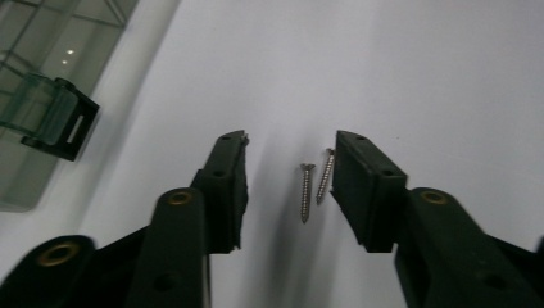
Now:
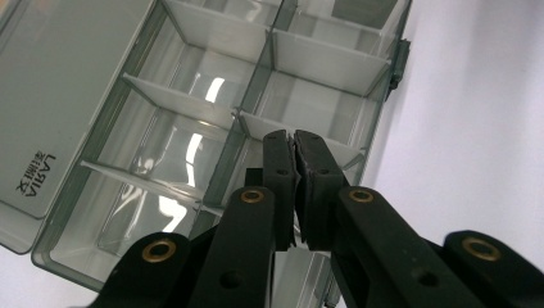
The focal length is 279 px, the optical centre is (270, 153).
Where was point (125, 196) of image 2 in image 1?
out of view
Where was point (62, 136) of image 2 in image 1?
out of view
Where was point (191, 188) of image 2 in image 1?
out of view
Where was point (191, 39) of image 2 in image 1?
out of view
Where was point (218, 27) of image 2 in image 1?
out of view
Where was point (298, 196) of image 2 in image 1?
on the gripper
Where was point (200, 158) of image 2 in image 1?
out of view
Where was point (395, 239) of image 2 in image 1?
on the gripper
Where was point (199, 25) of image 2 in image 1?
out of view
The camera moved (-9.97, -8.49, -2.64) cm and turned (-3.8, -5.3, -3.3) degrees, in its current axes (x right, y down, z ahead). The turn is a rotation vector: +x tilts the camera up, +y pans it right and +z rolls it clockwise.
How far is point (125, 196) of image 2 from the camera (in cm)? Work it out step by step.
Match in image 1: out of view, so can't triangulate
Depth by eye ≈ 16.9 cm
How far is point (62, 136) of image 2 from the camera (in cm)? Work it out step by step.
Match in image 1: out of view, so can't triangulate
Depth by eye ≈ 17.8 cm
